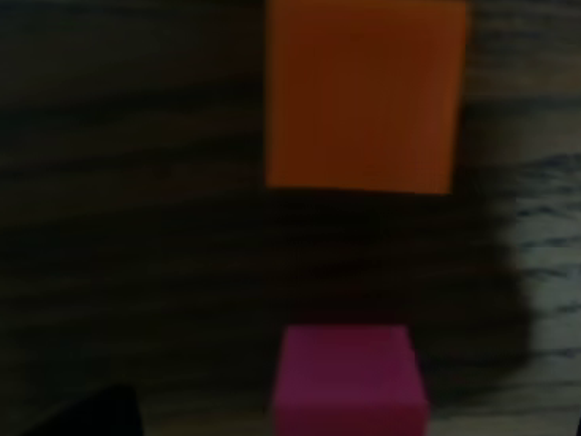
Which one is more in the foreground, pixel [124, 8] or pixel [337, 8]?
pixel [337, 8]

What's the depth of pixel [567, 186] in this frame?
3.7 in

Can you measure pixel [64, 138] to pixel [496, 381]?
3.9 in

